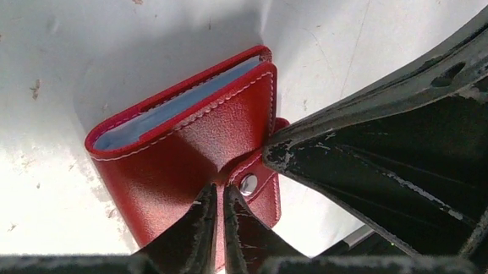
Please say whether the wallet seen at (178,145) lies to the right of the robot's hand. no
